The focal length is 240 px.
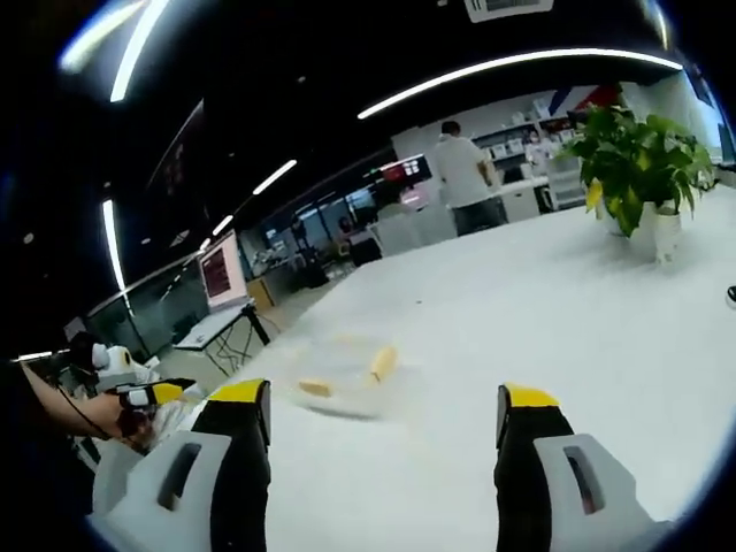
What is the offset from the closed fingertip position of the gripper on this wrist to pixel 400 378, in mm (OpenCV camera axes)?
(25, 99, 229)

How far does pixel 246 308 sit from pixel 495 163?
5197 millimetres

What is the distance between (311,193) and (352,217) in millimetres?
1180

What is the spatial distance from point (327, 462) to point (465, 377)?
8.56 inches

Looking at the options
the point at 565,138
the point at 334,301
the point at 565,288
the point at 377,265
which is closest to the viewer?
the point at 565,288

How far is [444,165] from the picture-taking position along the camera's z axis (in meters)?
2.28

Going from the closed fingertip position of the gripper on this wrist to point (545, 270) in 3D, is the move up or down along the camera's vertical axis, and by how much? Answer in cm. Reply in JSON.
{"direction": "up", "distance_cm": 7.6}

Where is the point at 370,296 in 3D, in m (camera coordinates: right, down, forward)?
(-0.021, 0.052, 0.792)

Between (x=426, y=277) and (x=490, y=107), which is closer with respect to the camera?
(x=426, y=277)

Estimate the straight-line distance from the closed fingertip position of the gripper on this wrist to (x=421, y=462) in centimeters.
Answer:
16.4

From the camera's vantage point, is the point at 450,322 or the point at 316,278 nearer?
the point at 450,322

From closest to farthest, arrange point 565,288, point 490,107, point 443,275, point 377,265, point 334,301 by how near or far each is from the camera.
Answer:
point 565,288 < point 443,275 < point 334,301 < point 377,265 < point 490,107

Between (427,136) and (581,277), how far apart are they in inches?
219.36

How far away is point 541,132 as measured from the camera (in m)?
3.54

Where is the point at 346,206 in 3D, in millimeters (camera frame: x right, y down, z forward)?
(-674, -1618, 5166)

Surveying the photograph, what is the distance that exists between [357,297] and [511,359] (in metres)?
0.61

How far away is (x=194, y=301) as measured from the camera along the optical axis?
4.33 metres

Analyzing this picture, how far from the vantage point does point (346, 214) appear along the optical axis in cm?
519.7

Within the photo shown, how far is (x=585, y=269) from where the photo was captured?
376mm

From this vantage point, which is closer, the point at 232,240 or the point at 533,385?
the point at 533,385

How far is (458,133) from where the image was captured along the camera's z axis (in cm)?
214.1

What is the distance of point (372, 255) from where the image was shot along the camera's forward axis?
16.419ft

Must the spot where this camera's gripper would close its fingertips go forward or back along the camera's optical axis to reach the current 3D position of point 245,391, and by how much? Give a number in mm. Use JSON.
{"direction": "back", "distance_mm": 37}

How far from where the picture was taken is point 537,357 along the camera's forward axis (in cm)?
26.8

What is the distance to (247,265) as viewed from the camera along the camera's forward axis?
17.027 feet

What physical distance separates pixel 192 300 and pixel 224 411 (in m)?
5.89

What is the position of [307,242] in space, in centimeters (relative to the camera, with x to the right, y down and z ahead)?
(-156.6, -85.4, 528.2)
